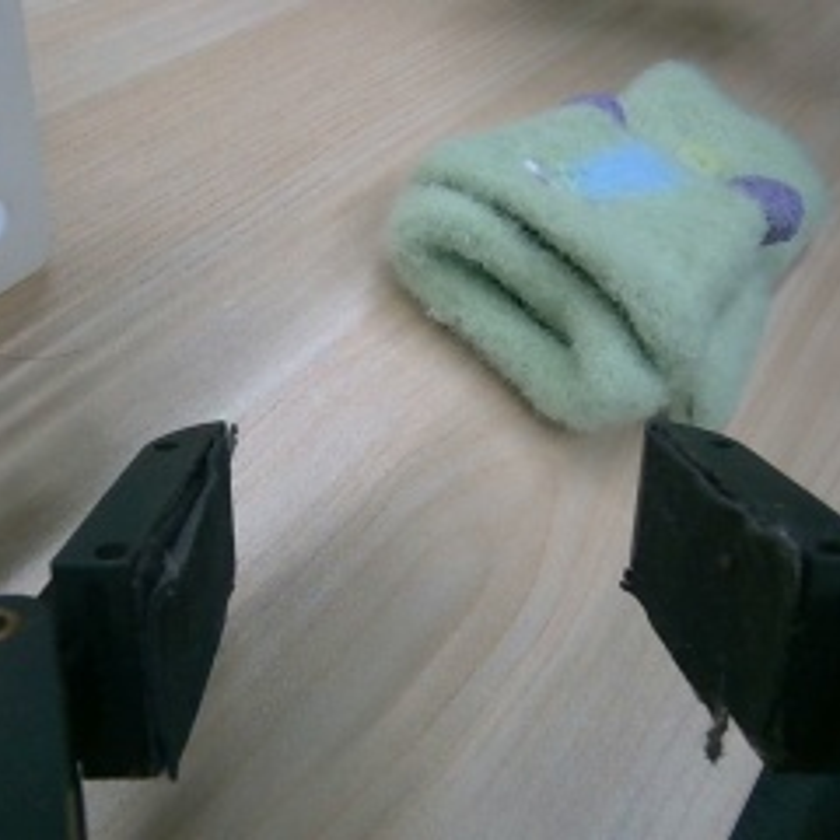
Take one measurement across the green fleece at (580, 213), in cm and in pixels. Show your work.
Actual span ≈ 7.7 cm
Edge pixels: (475, 138), (759, 342)
Span in the image = √((759 − 475)² + (342 − 138)²) = 350 px
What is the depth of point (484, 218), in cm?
15.0
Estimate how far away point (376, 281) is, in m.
0.16
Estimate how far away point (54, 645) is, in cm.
6.3
